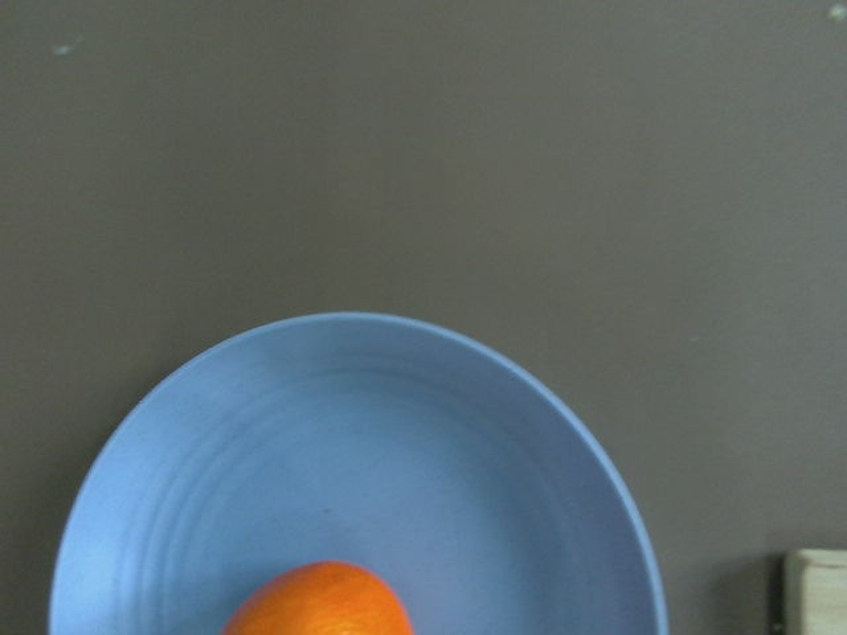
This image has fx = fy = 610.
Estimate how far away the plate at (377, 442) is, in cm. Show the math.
True size: about 19.6 cm
Opposite edges: (89, 474), (617, 474)
Size in pixels = 617 - 89 = 528 px
Depth = focal length * true size / size in pixels = 610 * 19.6 / 528 = 22.6 cm
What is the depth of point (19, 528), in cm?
27.1
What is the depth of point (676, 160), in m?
0.242
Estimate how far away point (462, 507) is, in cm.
23.8
